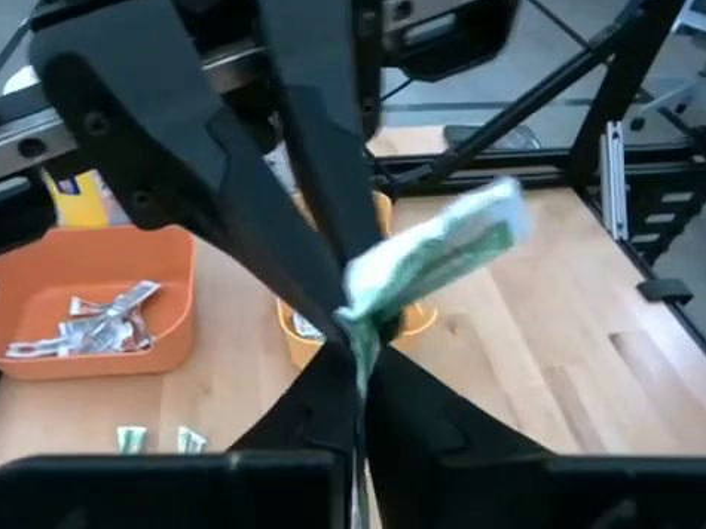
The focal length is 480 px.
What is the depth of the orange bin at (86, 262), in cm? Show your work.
Real size ≈ 15.1 cm
Edges: (71, 230), (78, 377)
Apparent size = √((78 - 71)² + (377 - 230)²) = 147 px
Distance = focal length × real size / apparent size = 480 × 15.1 / 147 = 49.3 cm
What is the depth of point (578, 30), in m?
3.102
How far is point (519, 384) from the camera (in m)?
0.467
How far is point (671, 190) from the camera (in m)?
0.701
